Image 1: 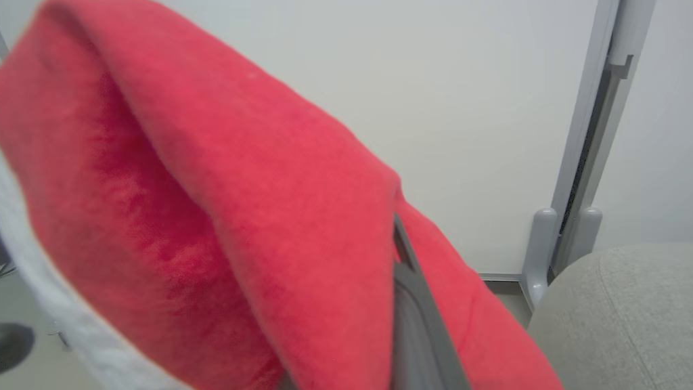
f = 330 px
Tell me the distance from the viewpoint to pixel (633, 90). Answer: Approximately 44.9 cm.
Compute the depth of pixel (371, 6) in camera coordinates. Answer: I'd estimate 46.8 cm.
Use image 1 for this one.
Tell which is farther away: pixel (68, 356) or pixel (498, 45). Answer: Pixel (68, 356) is further.
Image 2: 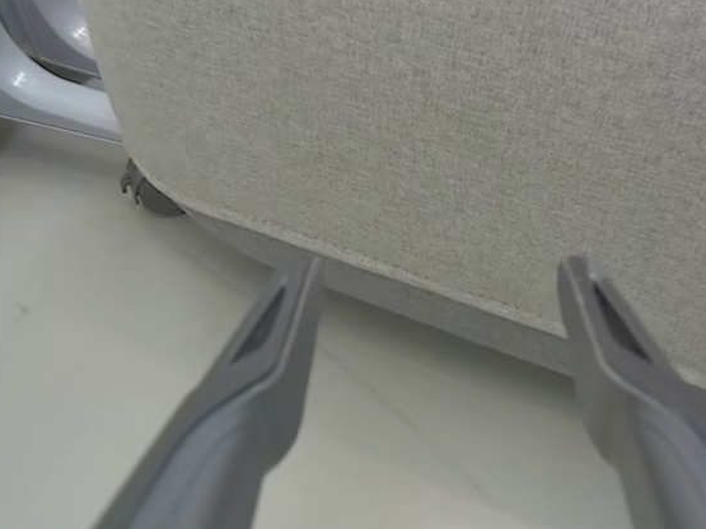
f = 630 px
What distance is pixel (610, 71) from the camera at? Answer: 20.4 cm, roughly.
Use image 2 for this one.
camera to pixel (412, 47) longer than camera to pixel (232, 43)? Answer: No
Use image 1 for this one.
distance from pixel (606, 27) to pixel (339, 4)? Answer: Best guess: 37.4 cm.
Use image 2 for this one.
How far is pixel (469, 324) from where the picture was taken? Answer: It's about 35.4 cm away.
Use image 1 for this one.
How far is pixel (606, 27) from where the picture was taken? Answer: That's 42.0 cm.
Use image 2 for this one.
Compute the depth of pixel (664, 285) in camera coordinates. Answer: Close to 25.1 cm.
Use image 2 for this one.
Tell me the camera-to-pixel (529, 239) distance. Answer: About 26.9 cm from the camera.
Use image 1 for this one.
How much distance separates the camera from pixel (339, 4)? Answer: Maybe 47.4 cm.
